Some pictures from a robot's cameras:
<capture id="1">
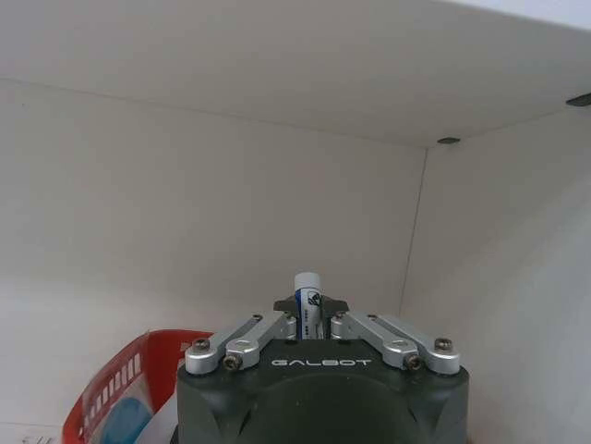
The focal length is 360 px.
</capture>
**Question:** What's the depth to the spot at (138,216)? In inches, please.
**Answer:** about 13.9 inches

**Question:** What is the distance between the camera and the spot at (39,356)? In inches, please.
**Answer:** about 14.0 inches

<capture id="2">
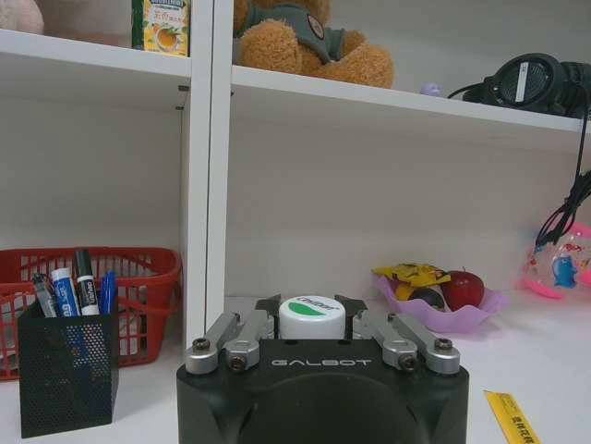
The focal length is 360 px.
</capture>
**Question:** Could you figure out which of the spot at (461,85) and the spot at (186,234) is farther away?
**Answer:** the spot at (461,85)

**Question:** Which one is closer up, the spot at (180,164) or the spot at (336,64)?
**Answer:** the spot at (336,64)

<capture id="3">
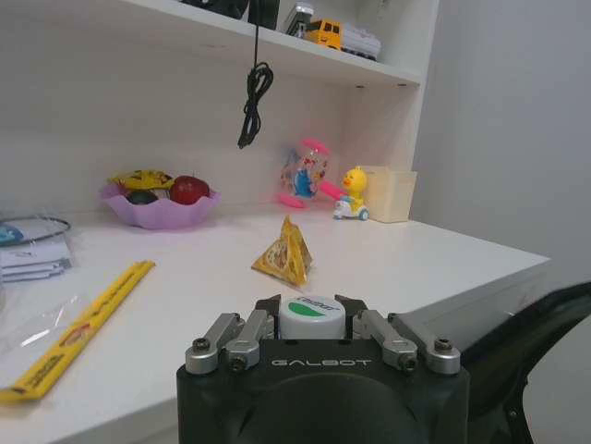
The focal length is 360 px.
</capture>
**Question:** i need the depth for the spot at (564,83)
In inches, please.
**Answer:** about 35.7 inches

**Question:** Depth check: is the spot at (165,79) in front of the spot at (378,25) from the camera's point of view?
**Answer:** yes

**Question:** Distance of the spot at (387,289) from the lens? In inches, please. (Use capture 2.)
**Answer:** about 25.9 inches

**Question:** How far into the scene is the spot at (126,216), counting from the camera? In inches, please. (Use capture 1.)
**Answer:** about 13.9 inches

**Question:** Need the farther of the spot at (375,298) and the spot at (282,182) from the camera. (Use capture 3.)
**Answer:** the spot at (282,182)

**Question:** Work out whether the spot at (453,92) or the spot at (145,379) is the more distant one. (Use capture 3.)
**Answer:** the spot at (453,92)

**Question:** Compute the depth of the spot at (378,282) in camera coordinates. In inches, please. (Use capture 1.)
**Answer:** about 15.0 inches

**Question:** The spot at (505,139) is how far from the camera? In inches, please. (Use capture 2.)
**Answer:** about 25.5 inches

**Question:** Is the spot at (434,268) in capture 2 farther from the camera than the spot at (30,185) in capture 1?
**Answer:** yes

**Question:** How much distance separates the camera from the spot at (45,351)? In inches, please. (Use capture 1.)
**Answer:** about 14.0 inches

